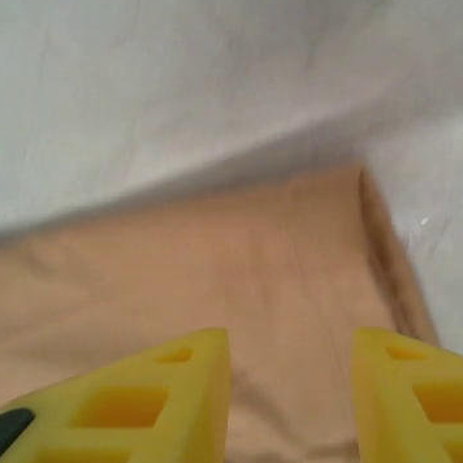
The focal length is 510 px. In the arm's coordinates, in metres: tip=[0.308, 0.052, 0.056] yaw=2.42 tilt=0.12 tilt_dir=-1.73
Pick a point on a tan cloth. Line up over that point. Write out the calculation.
Tan cloth: at (294, 263)
Where the gripper would land: (299, 236)
Offset right in the picture: about -0.002 m
Offset up in the picture: about -0.008 m
Picture right, in the arm's axes = (cos(yaw), sin(yaw)) = (cos(2.42), sin(2.42)) = (-0.751, 0.661)
Picture up, in the arm's axes = (-sin(yaw), cos(yaw)) = (-0.661, -0.751)
Move = offset right * picture right + offset up * picture up = -0.002 * (-0.751, 0.661) + (-0.008) * (-0.661, -0.751) = (0.007, 0.005) m
Target = tip + move = (0.308, 0.052) + (0.007, 0.005) = (0.315, 0.057) m
Distance to move = sqrt(0.007^2 + 0.005^2) = 0.009 m
Lined up already (within 0.02 m)? 0.009 < 0.02, so yes
